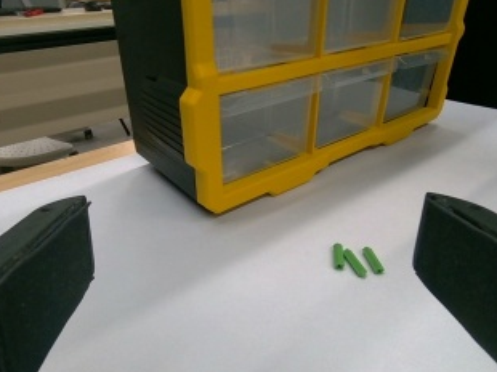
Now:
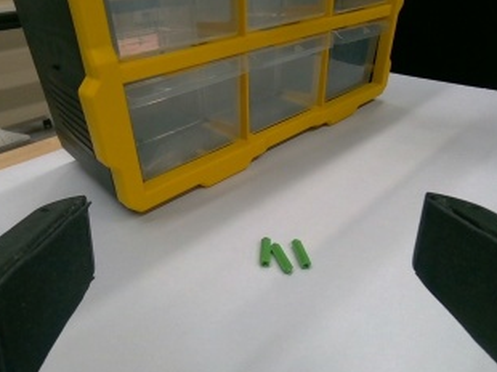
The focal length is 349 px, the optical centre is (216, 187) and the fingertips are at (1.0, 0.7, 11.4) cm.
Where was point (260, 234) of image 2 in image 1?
[332, 241]
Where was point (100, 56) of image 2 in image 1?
[204, 70]
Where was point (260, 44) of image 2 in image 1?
[332, 65]
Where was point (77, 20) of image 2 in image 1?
[188, 36]
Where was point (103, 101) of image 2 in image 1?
[201, 109]
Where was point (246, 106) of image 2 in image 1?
[314, 122]
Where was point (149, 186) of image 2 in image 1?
[227, 190]
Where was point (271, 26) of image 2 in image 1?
[342, 50]
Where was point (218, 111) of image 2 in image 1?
[281, 127]
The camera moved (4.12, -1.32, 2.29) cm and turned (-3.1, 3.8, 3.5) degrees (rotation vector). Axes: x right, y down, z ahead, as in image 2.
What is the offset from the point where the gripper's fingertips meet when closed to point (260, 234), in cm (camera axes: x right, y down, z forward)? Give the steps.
Same point in image 1: (332, 241)
Lens distortion: small
Corrected for the turn = (332, 241) rotated by (3.1, -3.8, -3.5) degrees = (309, 215)
Disparity in x = 309 - 260 = 49 px
Pixels from centre = 309 - 216 = 93 px
Depth = (focal length · move right - pixels from centre · move ahead) / disparity = (349 · 4.12 - 93 · 2.29) / 49 = (1437.88 - 212.97) / 49 = 1224.91 / 49 = 25.0 cm
Right of the camera = (x - centre x) · depth / focal length = (260 - 216) · 25.0 / 349 = 3.2 cm
Down from the camera = (y - centre y) · depth / focal length = (234 - 187) · 25.0 / 349 = 3.4 cm
Offset = (right, down, depth) - fingertips = (3.2, 3.4, 25.0) - (1.0, 0.7, 11.4) = (2.2, 2.7, 13.6) cm
Is that point where the fingertips would close? no
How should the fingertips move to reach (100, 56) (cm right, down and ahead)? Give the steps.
Same point in image 1: (204, 70)
Lens distortion: small
Corrected for the turn = (204, 70) rotated by (3.1, -3.8, -3.5) degrees = (172, 50)
Disparity in x = 172 - 100 = 72 px
Pixels from centre = 172 - 216 = -44 px
Depth = (focal length · move right - pixels from centre · move ahead) / disparity = (349 · 4.12 - (-44) · 2.29) / 72 = (1437.88 - (-100.76)) / 72 = 1538.64 / 72 = 21.4 cm
Right of the camera = (x - centre x) · depth / focal length = (100 - 216) · 21.4 / 349 = -7.1 cm
Down from the camera = (y - centre y) · depth / focal length = (56 - 187) · 21.4 / 349 = -8.0 cm
Offset = (right, down, depth) - fingertips = (-7.1, -8.0, 21.4) - (1.0, 0.7, 11.4) = (-8.1, -8.7, 10.0) cm
Is that point where the fingertips would close? no
